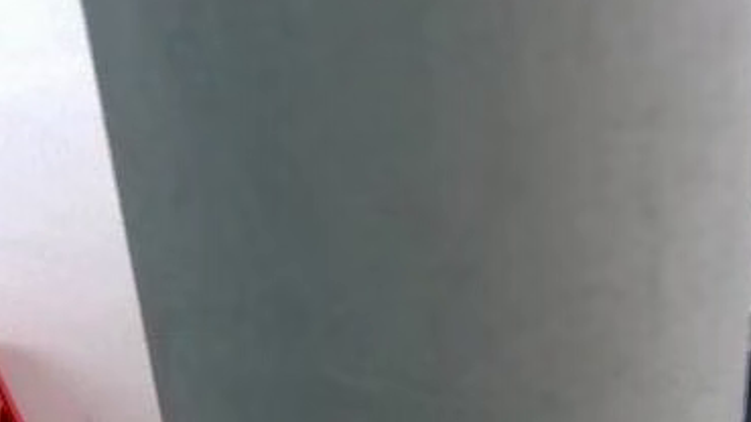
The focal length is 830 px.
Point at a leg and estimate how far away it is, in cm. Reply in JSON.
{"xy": [457, 337], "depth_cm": 4.7}
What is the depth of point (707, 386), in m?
0.052
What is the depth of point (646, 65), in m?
0.044
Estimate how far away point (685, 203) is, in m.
0.048
